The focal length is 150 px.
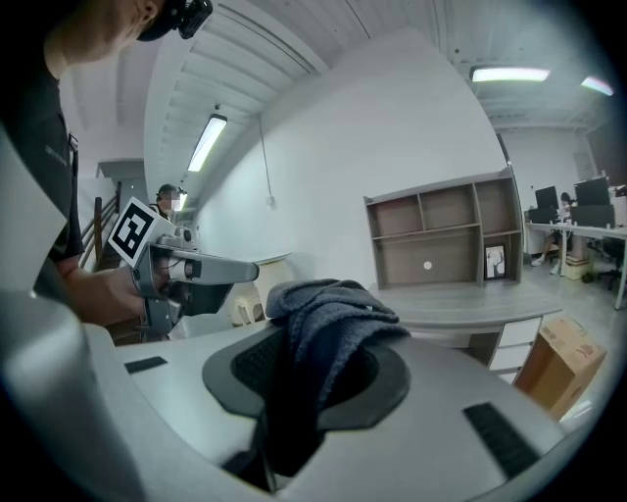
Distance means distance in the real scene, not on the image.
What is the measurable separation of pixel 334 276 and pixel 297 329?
1194 millimetres

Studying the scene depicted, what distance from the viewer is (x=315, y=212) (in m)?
1.27

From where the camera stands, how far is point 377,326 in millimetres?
72

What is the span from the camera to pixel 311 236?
4.397ft

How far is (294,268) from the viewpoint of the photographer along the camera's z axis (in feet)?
5.01

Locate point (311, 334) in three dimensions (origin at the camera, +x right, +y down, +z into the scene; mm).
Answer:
(0, 53, 82)

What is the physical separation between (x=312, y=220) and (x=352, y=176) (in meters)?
0.50

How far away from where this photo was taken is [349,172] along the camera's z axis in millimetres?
1036

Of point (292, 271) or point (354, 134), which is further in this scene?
point (292, 271)

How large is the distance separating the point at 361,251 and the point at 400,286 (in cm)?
36.9

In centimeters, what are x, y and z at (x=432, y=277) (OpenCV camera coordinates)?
(78.2, 20.0, 79.0)

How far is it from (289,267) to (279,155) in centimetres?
122.4

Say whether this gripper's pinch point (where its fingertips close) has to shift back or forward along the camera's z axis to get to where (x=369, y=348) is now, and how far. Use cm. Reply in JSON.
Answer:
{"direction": "back", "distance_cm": 4.2}

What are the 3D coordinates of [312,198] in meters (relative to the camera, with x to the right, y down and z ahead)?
(0.006, -0.429, 1.273)

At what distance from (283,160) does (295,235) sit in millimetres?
813

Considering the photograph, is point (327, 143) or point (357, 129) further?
point (327, 143)

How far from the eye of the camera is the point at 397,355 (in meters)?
0.05

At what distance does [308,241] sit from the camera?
1.37 m

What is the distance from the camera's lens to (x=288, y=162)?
4.527 ft

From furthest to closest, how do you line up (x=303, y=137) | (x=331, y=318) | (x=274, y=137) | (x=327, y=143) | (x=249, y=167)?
1. (x=249, y=167)
2. (x=274, y=137)
3. (x=303, y=137)
4. (x=327, y=143)
5. (x=331, y=318)

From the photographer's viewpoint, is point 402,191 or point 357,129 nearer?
point 402,191

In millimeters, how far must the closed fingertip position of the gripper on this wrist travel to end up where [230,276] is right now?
106

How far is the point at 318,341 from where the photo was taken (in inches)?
3.37

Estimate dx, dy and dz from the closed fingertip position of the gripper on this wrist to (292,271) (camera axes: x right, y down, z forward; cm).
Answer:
(-19.4, 20.3, 144.2)

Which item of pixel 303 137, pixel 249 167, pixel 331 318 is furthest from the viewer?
pixel 249 167

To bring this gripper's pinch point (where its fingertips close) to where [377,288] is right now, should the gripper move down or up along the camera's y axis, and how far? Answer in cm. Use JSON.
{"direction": "down", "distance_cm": 22.6}

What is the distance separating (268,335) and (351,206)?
1108 mm
